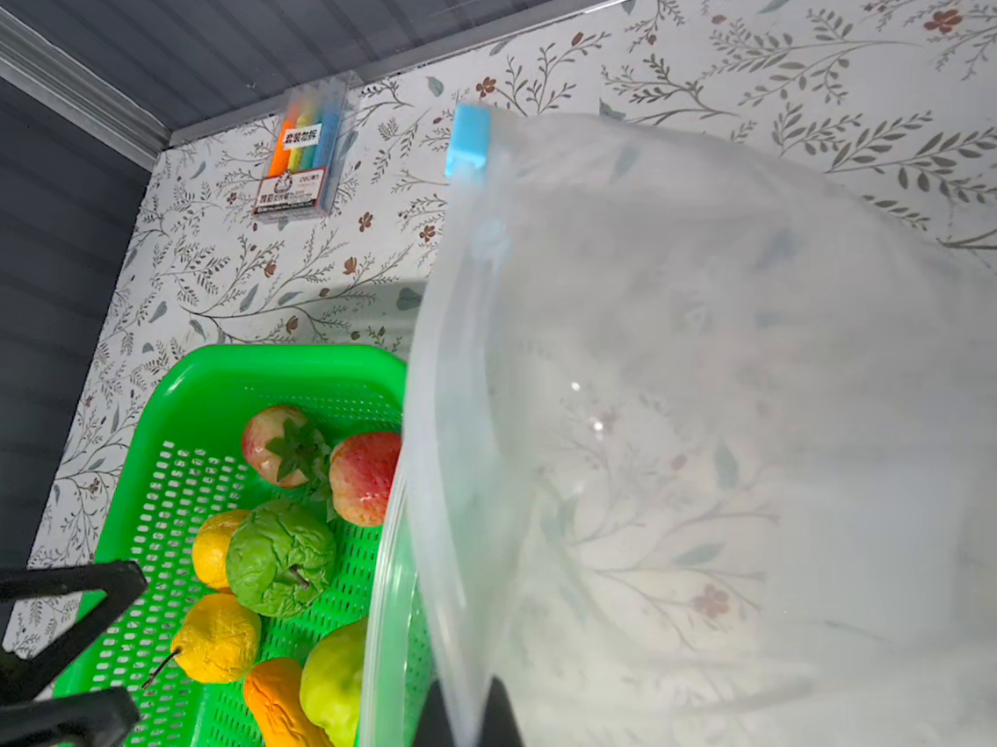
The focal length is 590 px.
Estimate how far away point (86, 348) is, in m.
0.73
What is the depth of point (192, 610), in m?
0.41
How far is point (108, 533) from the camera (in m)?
0.42
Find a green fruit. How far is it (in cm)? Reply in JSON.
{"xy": [281, 558], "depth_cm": 37.6}
